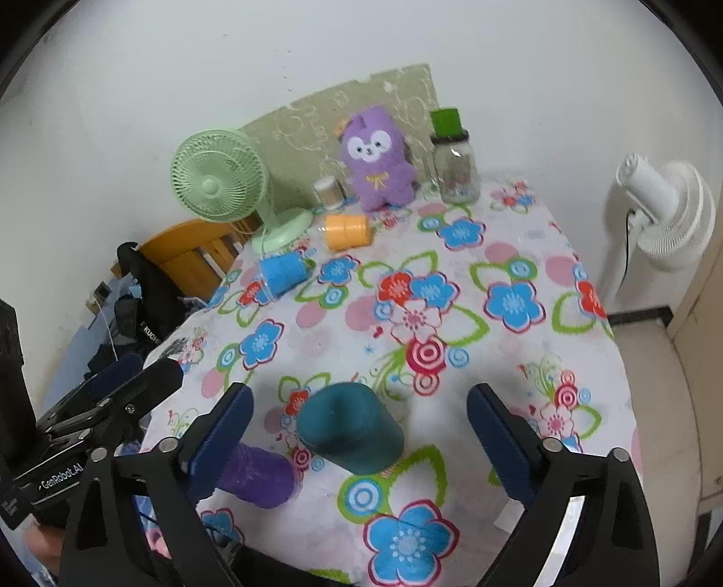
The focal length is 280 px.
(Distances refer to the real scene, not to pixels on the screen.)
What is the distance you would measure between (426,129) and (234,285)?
55.3cm

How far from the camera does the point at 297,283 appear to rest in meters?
0.494

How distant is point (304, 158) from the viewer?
0.606m

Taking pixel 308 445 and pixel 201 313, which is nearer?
pixel 308 445

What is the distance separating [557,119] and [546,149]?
0.288ft

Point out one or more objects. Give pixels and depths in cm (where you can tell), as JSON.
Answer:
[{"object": "flowery tablecloth", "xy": [497, 252], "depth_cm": 37.8}, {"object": "teal cup", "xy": [350, 426], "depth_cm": 17.5}, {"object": "beige floor", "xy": [650, 365]}, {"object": "white fan", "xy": [664, 212]}]

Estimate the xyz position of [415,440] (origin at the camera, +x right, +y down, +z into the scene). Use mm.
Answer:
(55, 130, 251)

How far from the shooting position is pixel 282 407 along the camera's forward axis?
0.329 m

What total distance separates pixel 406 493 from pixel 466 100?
2.232 ft

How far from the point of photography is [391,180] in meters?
0.519

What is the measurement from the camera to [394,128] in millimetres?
482

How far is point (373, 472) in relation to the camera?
0.229 meters

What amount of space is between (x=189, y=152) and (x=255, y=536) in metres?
0.629

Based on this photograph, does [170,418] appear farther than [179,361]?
No

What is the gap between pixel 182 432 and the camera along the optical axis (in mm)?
349

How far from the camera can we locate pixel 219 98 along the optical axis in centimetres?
47.8

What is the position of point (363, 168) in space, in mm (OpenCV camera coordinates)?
(7, -287, 517)

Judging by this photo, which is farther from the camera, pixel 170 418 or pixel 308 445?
pixel 170 418
